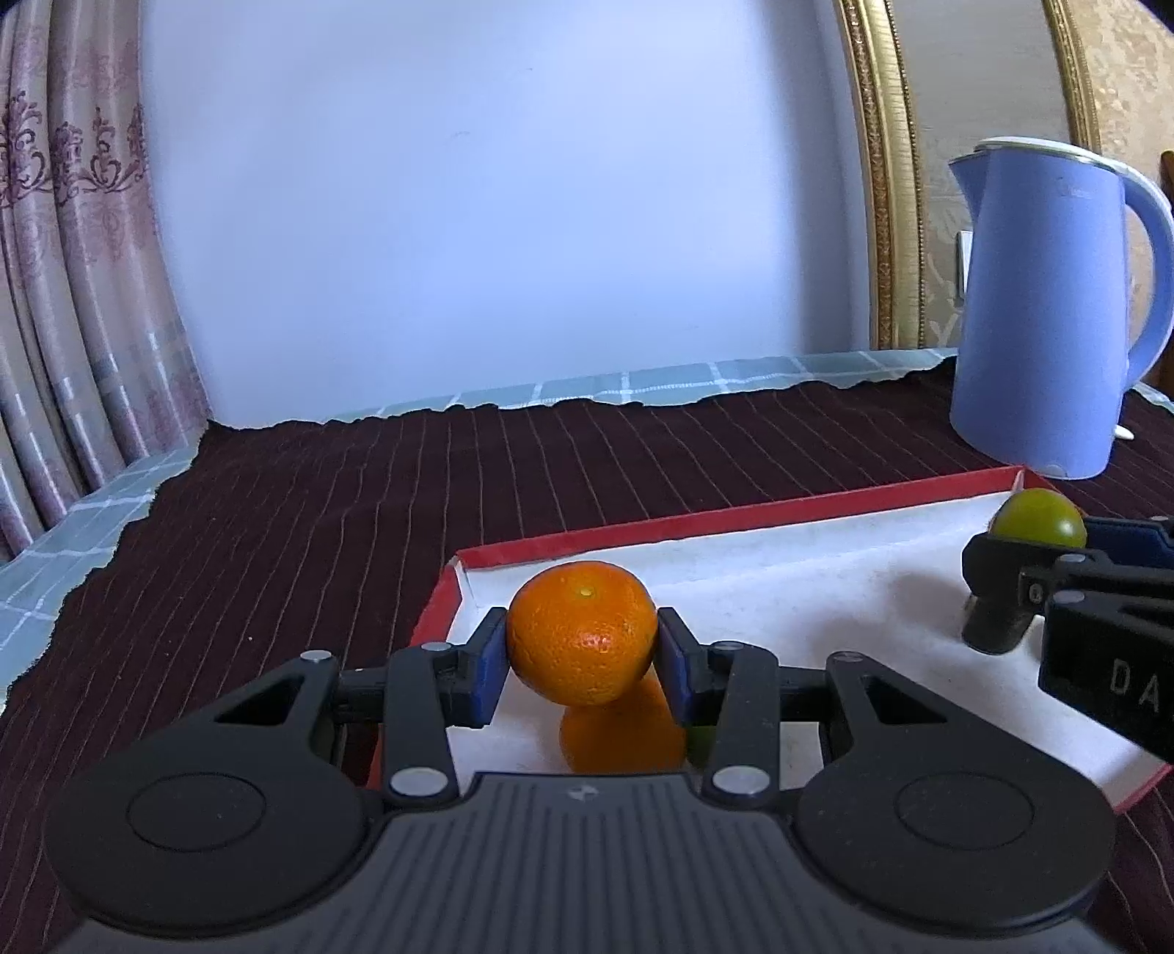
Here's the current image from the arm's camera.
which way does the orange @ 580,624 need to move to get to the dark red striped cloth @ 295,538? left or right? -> left
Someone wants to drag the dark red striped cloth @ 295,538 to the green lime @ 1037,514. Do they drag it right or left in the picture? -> right
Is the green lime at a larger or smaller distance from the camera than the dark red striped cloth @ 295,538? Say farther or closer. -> closer
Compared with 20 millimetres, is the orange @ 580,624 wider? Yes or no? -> yes
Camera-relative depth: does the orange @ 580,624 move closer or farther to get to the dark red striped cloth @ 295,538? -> farther
